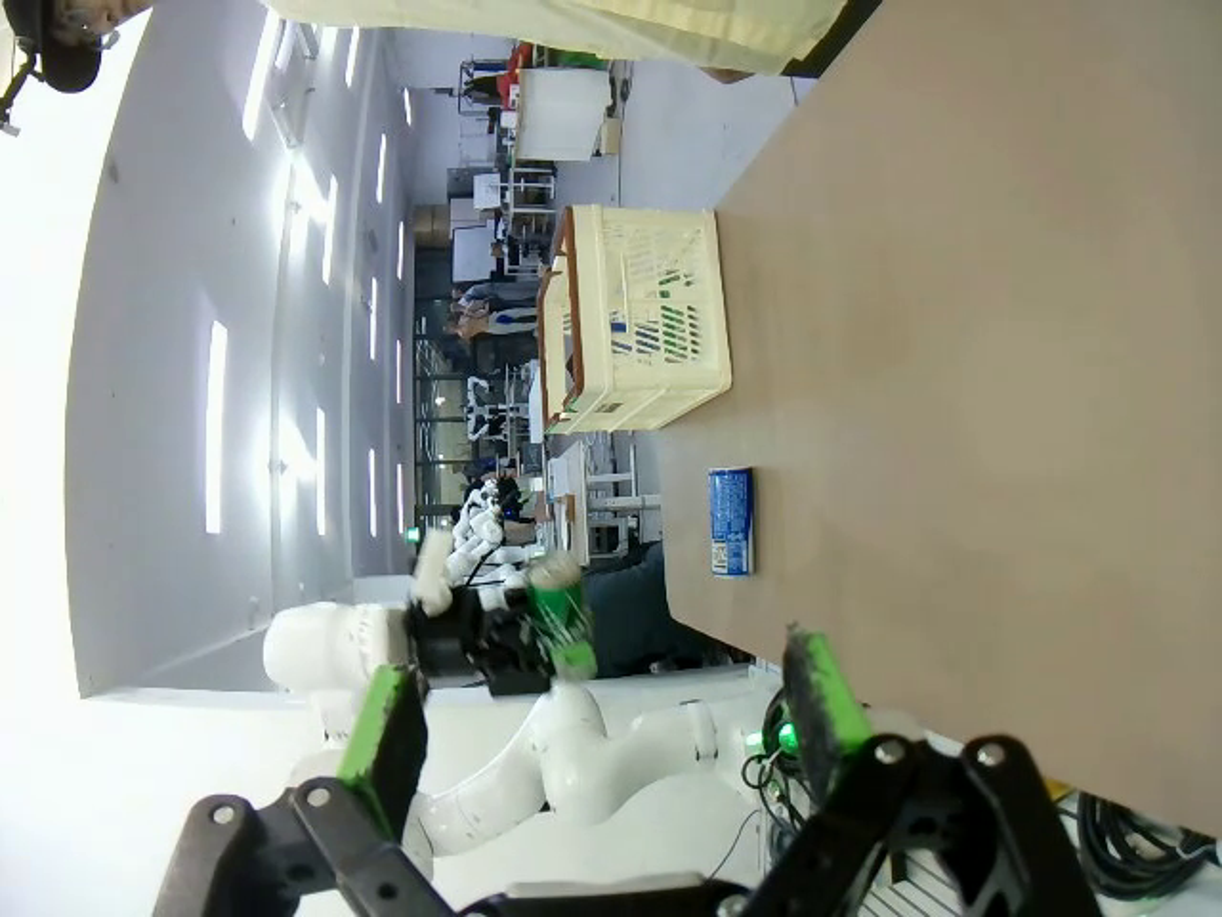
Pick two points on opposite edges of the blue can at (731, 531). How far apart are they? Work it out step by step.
Actual span ≈ 13.2 cm
Edges: (731, 469), (731, 575)
Span in the image = 575 - 469 = 106 px
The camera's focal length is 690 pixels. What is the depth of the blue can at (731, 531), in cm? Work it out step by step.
Depth = focal length × actual span / span in the image = 690 × 13.2 / 106 = 85.9 cm
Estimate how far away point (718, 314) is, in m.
0.879
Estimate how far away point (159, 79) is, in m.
2.119
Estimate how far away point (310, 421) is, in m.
4.128
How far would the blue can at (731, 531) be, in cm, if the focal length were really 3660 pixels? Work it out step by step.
Depth = focal length × actual span / span in the image = 3660 × 13.2 / 106 = 455.8 cm
